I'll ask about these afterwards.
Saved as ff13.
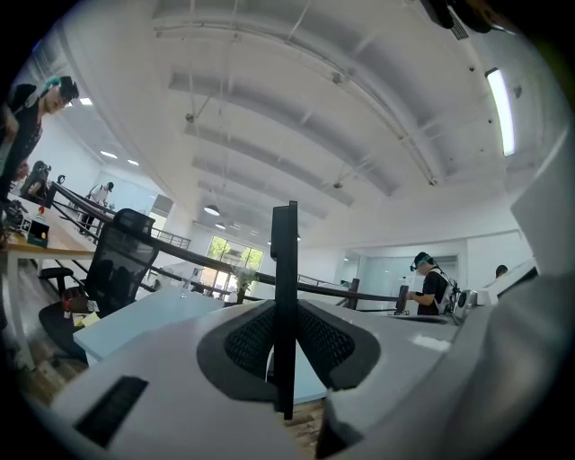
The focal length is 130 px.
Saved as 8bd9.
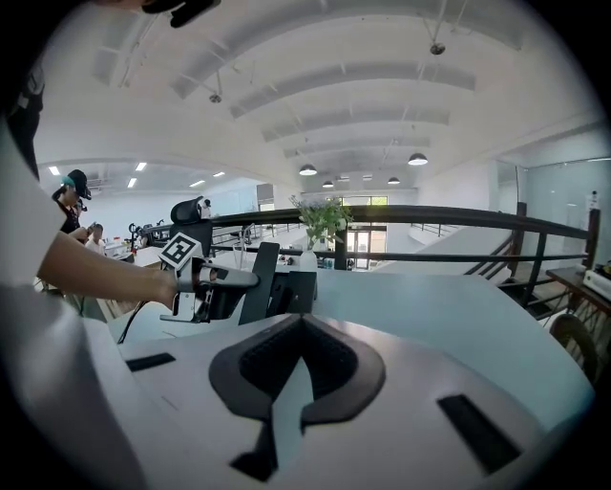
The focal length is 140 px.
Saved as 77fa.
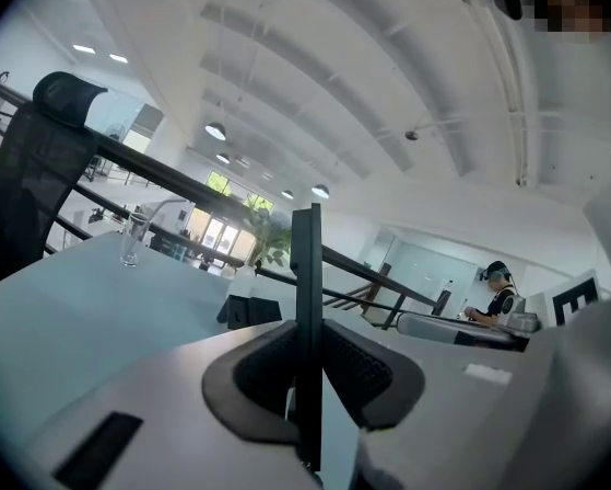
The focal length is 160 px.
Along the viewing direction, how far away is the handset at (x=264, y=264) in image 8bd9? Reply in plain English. The distance between the lens and the handset at (x=264, y=264) in image 8bd9 is 0.28 metres.
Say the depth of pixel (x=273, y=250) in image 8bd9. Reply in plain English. The estimated depth of pixel (x=273, y=250) in image 8bd9 from the camera is 0.30 metres.
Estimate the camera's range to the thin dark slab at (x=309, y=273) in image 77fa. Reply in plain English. Measured from the camera, the thin dark slab at (x=309, y=273) in image 77fa is 0.11 metres away.
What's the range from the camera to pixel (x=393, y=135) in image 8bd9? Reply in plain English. Seen from the camera, pixel (x=393, y=135) in image 8bd9 lies at a depth of 3.54 metres.
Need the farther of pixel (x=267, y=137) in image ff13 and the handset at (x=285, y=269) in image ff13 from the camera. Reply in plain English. When pixel (x=267, y=137) in image ff13 and the handset at (x=285, y=269) in image ff13 are compared by camera distance, the farther is pixel (x=267, y=137) in image ff13.
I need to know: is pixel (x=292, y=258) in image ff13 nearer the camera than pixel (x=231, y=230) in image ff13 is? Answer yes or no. Yes
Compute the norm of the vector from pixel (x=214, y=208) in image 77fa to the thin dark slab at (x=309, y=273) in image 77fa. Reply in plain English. Pixel (x=214, y=208) in image 77fa and the thin dark slab at (x=309, y=273) in image 77fa sit about 0.60 metres from each other.
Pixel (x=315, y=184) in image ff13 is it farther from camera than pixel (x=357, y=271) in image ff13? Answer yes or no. No
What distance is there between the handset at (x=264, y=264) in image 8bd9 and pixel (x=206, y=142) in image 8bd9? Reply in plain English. The Euclidean distance from the handset at (x=264, y=264) in image 8bd9 to pixel (x=206, y=142) in image 8bd9 measures 4.32 metres.
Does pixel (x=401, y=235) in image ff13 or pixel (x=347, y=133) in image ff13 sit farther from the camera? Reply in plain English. Of pixel (x=401, y=235) in image ff13 and pixel (x=347, y=133) in image ff13, the one farther from the camera is pixel (x=401, y=235) in image ff13.
